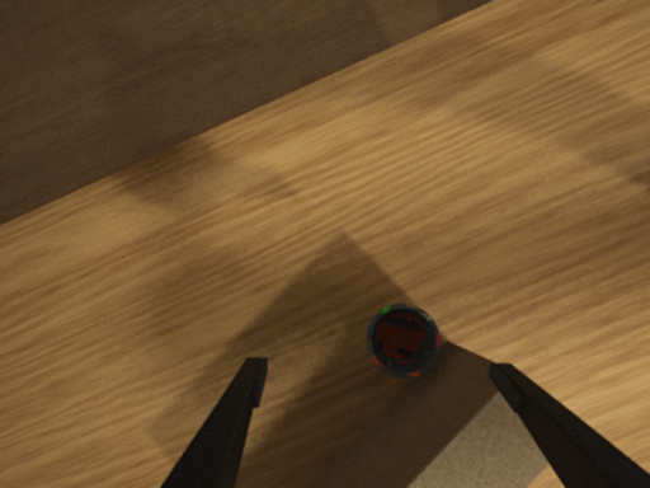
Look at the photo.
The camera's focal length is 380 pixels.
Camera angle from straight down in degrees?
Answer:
12°.
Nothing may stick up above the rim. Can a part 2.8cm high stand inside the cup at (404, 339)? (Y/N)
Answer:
Y.
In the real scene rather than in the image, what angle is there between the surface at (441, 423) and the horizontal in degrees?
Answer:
90°.
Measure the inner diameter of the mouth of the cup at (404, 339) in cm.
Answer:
5.0cm.
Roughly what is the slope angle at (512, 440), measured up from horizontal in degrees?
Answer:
0°.
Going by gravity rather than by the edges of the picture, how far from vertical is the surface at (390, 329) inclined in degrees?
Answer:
89°.
